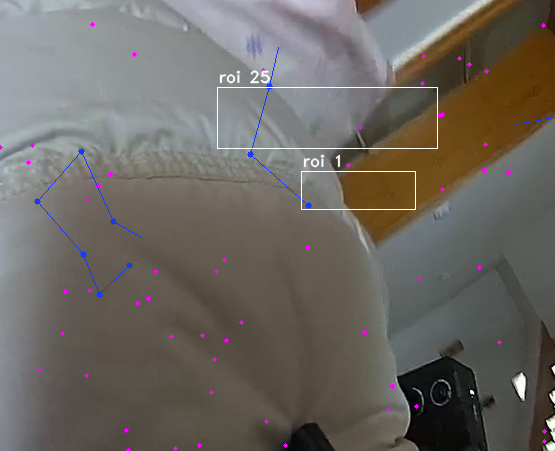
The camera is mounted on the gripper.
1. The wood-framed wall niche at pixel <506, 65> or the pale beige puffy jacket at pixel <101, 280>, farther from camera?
The wood-framed wall niche.
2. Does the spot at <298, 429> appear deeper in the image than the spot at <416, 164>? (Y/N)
N.
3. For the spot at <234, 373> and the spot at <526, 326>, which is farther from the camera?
The spot at <526, 326>.
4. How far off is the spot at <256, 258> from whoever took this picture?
12 centimetres.
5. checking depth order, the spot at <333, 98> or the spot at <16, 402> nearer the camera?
The spot at <16, 402>.
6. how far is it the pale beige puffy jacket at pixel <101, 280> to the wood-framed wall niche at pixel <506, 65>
198 centimetres.
